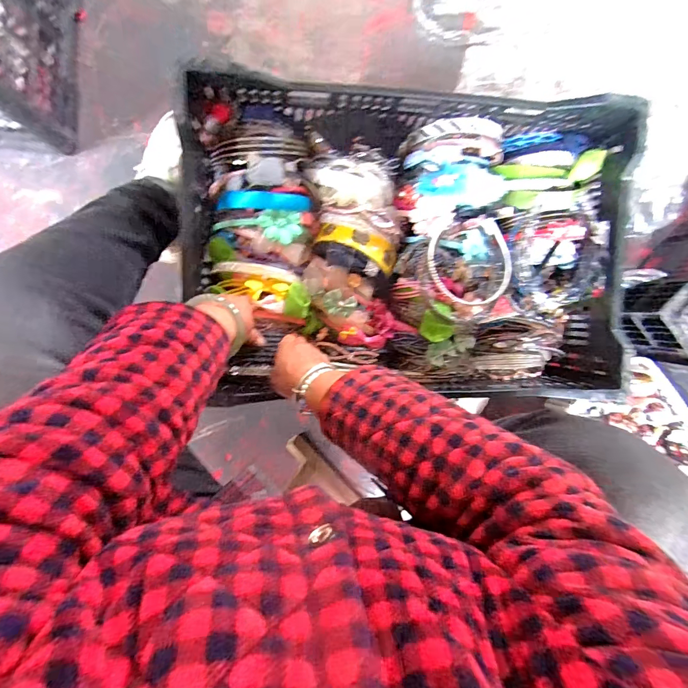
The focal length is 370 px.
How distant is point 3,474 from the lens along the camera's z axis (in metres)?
0.179

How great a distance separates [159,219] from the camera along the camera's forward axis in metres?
0.529

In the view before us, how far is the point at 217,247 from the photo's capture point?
0.509 m

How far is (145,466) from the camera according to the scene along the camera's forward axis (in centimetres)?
24.5

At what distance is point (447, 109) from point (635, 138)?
25.2 centimetres

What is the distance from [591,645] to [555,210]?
21.28 inches

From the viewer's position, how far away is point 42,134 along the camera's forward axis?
569mm

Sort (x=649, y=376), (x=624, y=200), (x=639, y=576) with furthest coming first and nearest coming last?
1. (x=649, y=376)
2. (x=624, y=200)
3. (x=639, y=576)

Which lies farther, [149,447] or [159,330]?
[159,330]

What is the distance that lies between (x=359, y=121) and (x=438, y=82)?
1.048ft

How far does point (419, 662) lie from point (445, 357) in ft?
1.432

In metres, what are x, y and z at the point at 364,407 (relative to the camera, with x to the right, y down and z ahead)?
(0.019, 0.058, 0.343)

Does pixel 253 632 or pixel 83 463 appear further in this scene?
pixel 83 463

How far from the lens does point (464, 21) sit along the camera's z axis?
0.656m

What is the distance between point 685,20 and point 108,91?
1.019 m

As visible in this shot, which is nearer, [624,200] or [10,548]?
[10,548]

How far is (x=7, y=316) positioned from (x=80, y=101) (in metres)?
0.565

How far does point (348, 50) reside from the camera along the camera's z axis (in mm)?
674

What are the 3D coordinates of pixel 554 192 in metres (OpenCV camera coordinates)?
(0.301, -0.216, 0.532)

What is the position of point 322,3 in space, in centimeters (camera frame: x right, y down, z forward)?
(-3.7, -57.5, 63.0)

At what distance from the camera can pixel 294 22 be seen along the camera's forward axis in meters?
0.639

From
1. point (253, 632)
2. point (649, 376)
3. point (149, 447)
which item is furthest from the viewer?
point (649, 376)

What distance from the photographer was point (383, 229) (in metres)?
0.531
